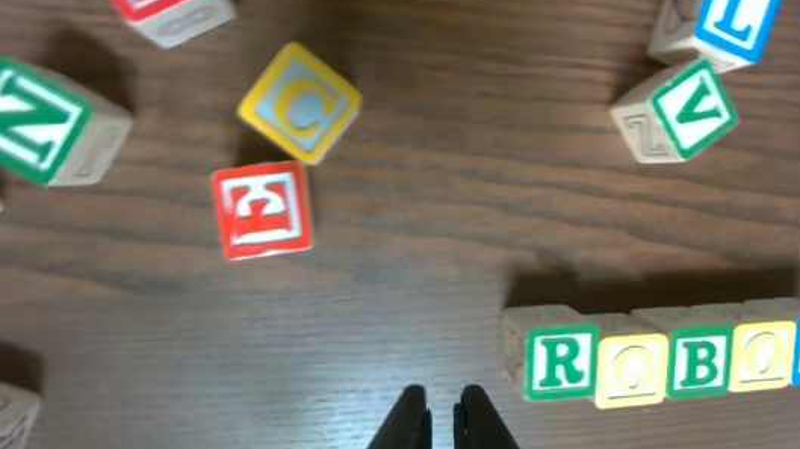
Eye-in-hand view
**Question:** I need the width of the red-edged block at (262,203). [cm] No need to be exact.
**Answer:** 3 centimetres.

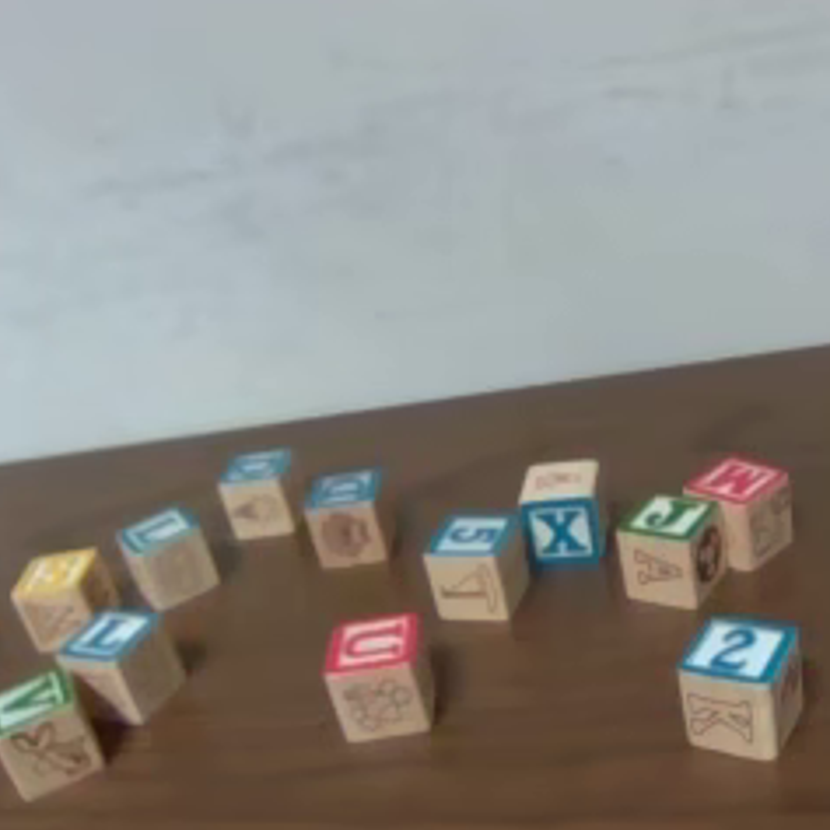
**Question:** I need the width of the cube at (478,555). [cm] No need to be exact.
**Answer:** 4 centimetres.

